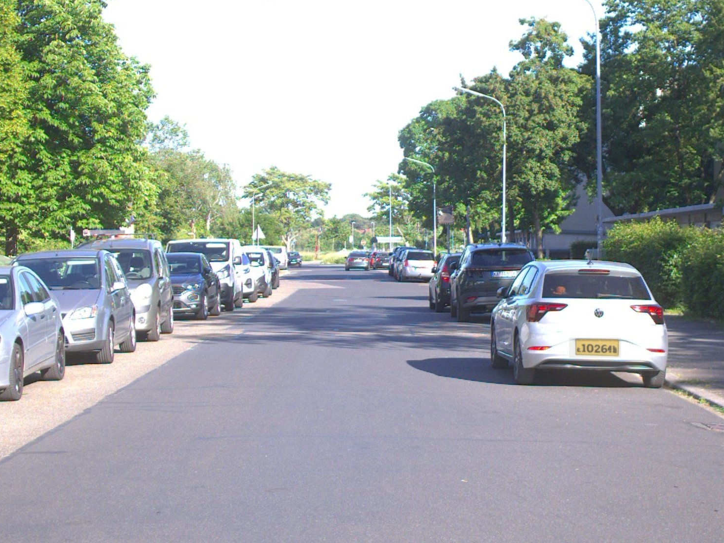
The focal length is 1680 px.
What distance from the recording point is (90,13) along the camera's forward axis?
161 ft

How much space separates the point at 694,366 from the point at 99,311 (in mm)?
7984

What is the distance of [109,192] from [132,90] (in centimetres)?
325

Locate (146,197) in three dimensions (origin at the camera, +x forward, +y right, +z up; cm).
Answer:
(4898, -628, 215)

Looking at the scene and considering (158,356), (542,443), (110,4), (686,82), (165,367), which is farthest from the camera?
(686,82)

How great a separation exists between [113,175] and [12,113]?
8.01 m

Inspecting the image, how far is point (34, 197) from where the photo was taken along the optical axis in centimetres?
5115

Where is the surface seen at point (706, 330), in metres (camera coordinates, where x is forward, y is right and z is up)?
(29.36, 6.02, -1.02)

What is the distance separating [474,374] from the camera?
20501mm

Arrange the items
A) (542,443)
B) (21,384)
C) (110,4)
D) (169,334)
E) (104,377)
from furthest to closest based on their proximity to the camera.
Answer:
(110,4)
(169,334)
(104,377)
(21,384)
(542,443)

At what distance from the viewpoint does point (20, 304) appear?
1918cm

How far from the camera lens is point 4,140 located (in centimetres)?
4084

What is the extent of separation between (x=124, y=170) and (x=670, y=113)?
3599cm

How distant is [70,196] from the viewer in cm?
4888

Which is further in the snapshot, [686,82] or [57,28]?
[686,82]

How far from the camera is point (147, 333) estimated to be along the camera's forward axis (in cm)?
2577

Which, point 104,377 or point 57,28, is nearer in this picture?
point 104,377

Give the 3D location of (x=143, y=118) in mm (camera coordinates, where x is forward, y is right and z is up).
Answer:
(49092, -6373, 4447)

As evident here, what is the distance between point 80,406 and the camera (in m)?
16.8

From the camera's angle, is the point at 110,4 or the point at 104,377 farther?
the point at 110,4

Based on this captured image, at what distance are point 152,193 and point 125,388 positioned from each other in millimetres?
30555

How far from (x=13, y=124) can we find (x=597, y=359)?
25970 mm

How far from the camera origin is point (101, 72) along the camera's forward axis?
4753 cm
